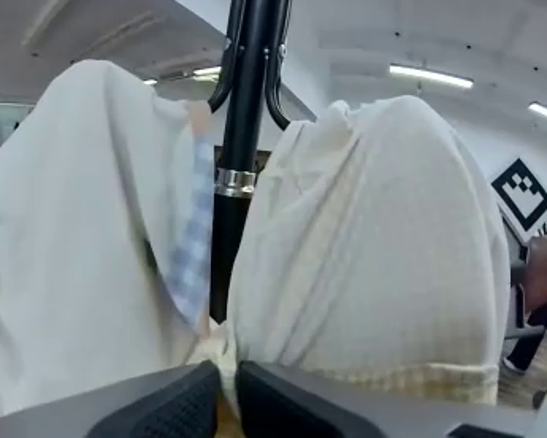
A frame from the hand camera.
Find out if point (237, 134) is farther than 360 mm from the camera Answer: No
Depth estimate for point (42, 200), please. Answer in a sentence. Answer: That's 107 mm.
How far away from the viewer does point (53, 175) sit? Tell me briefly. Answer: About 111 mm from the camera.
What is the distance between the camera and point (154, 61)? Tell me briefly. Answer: Roughly 4639 mm.
